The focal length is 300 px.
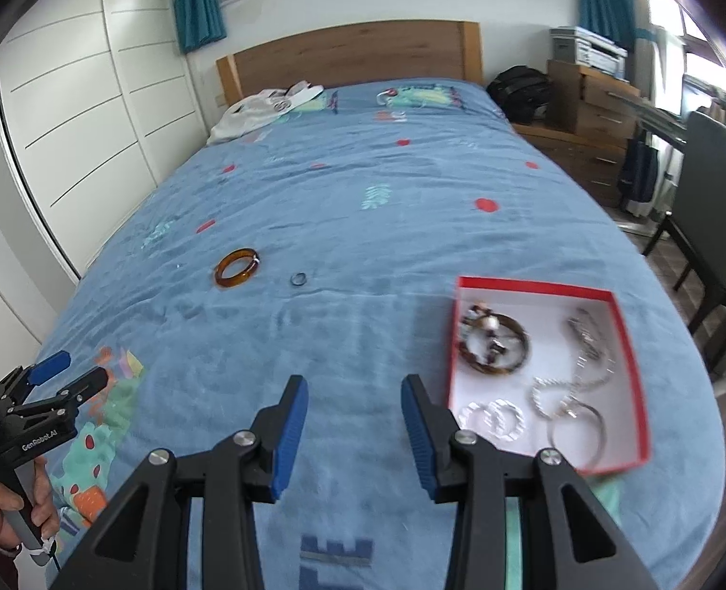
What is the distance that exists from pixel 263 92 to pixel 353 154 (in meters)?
1.13

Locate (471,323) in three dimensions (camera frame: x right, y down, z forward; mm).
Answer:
(116, 30, 299)

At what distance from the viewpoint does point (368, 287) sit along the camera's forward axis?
36.2 centimetres

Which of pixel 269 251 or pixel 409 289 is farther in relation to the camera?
pixel 269 251

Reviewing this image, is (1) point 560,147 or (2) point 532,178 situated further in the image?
(1) point 560,147

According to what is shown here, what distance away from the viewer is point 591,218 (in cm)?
43.3

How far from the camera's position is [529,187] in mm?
522

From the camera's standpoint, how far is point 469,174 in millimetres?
571

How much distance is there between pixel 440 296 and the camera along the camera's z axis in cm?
33.7

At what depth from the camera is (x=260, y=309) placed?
0.36 m

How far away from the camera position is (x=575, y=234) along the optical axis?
0.39 metres

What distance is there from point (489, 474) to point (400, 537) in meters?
0.19

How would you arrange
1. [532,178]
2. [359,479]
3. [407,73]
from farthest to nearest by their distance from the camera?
[407,73], [532,178], [359,479]

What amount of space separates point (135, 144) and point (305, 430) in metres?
1.64

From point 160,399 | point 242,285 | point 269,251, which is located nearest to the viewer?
point 160,399

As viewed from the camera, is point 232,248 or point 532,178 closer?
point 232,248

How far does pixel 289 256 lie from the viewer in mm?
426

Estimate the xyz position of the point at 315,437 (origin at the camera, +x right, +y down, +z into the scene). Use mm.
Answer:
(-43, 129, 242)

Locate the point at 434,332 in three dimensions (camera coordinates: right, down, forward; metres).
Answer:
(0.075, 0.039, 0.303)

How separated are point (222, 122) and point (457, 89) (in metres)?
1.19

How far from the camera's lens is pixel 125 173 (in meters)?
1.00

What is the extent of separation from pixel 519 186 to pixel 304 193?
0.45 metres

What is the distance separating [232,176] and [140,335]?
1.808 ft
